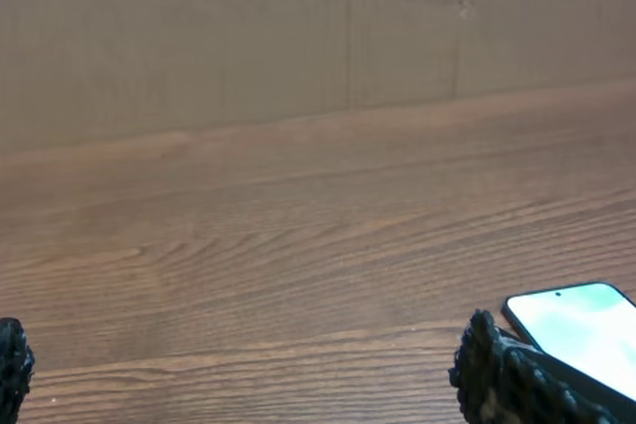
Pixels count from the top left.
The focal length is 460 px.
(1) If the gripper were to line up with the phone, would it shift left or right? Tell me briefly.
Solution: From what I can see, right.
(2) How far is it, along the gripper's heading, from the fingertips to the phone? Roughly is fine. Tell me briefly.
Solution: Roughly 0.14 meters ahead of the tips.
